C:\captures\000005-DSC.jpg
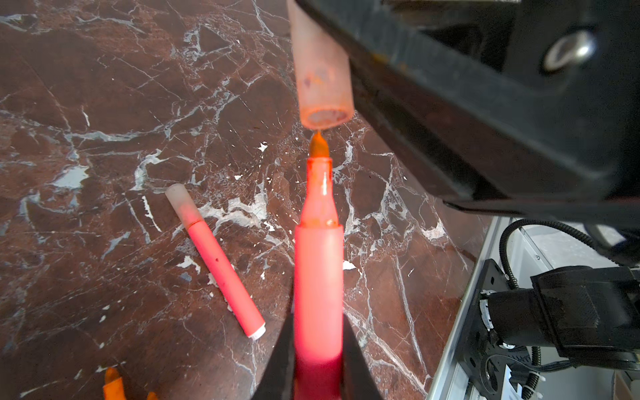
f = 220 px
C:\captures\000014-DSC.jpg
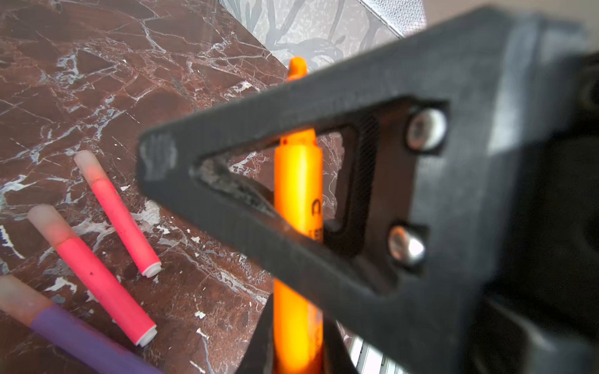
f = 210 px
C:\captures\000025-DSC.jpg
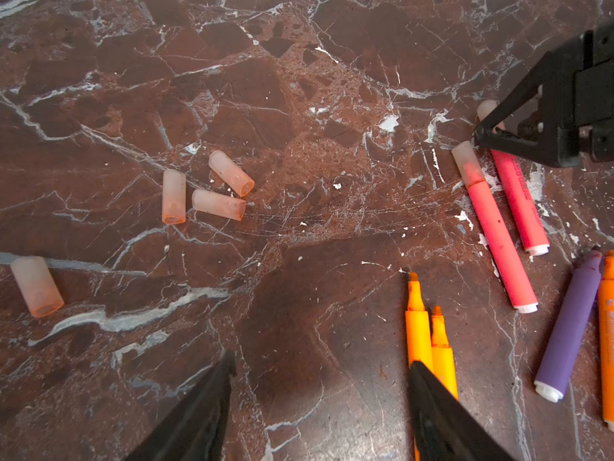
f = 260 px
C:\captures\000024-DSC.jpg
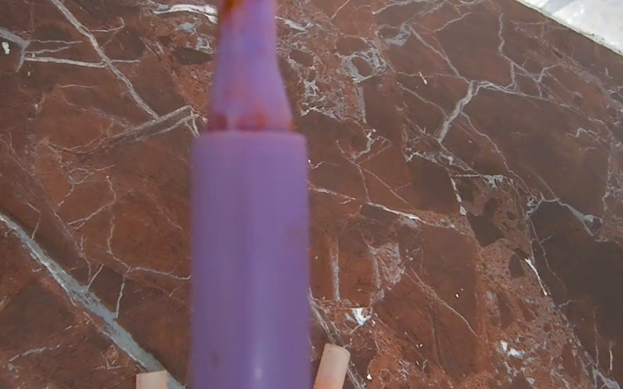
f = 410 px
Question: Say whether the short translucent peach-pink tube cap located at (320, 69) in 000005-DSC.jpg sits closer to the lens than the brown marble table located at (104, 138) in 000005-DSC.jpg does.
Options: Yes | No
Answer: Yes

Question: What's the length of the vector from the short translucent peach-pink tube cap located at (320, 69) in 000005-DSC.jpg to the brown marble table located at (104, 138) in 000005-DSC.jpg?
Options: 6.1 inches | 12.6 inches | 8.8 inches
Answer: 8.8 inches

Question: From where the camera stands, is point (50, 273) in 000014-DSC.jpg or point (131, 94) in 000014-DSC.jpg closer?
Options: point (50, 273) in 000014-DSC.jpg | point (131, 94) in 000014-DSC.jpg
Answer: point (50, 273) in 000014-DSC.jpg

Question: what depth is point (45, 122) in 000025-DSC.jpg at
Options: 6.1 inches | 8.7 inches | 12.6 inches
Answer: 8.7 inches

